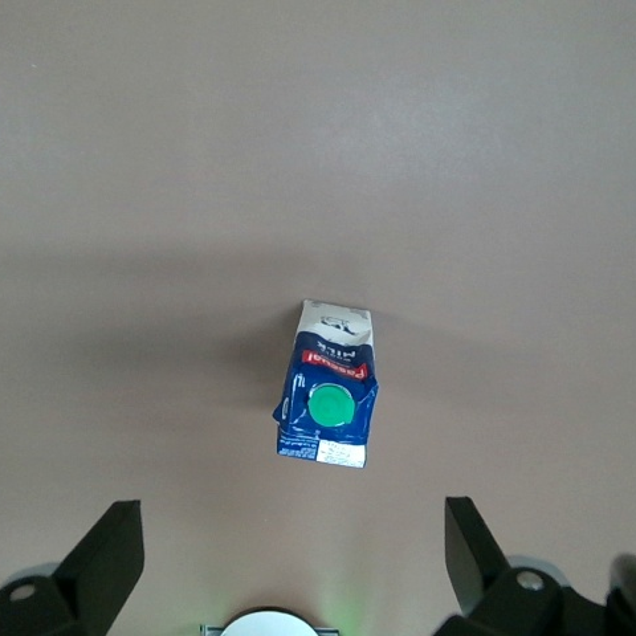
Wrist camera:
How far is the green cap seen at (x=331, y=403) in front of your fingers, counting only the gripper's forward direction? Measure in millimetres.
221mm
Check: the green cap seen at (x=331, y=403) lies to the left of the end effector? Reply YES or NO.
NO
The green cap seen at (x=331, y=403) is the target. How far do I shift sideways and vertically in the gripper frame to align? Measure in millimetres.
16mm right / 29mm down
